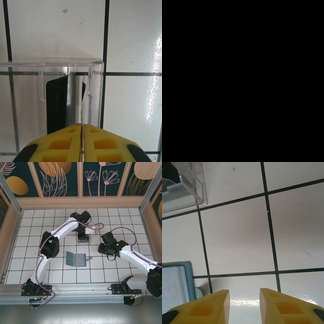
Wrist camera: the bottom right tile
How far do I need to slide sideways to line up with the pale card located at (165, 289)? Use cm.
left 12.7 cm
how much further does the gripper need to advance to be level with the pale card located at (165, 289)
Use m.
approx. 0.098 m
